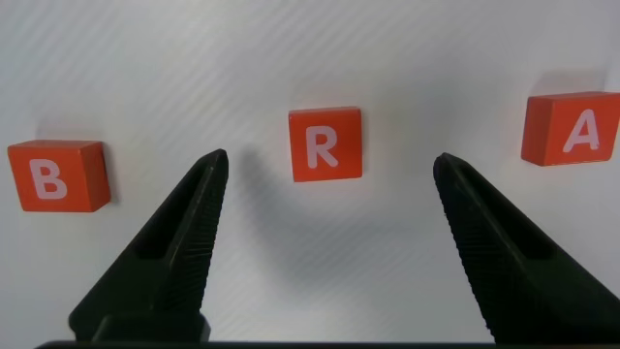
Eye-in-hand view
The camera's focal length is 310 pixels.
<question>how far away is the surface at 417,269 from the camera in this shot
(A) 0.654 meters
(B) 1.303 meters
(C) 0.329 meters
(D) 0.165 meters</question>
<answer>D</answer>
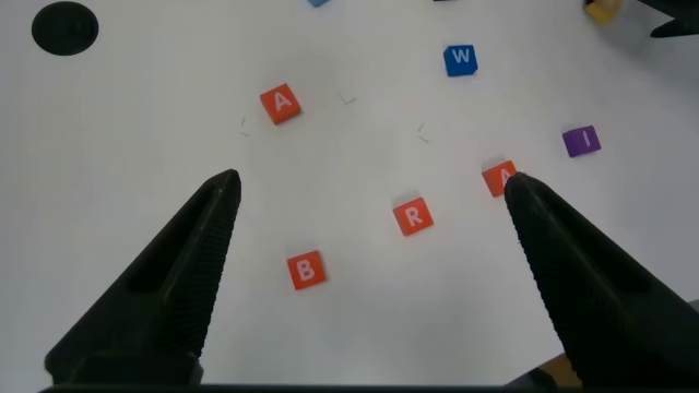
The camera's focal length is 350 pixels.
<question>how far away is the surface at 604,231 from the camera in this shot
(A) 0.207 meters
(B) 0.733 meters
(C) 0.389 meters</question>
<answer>C</answer>
